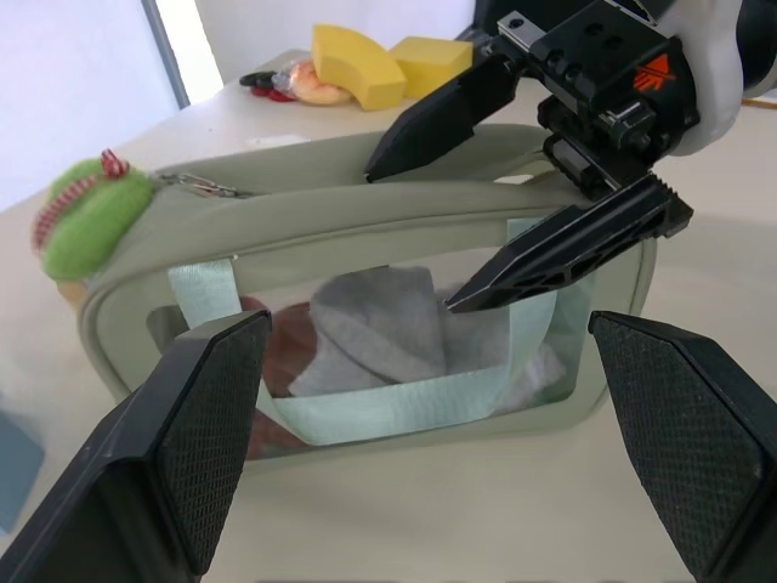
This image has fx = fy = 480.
[request] Not the length, the width: how wide is the green plush keychain near (85, 224)? Tell me briefly.
[reply] The breadth of the green plush keychain near (85, 224) is about 5.7 centimetres.
[request] At what distance from the camera does the green plush keychain near (85, 224) appear? Tell me briefly.
[reply] The z-distance from the camera to the green plush keychain near (85, 224) is 19.3 centimetres.
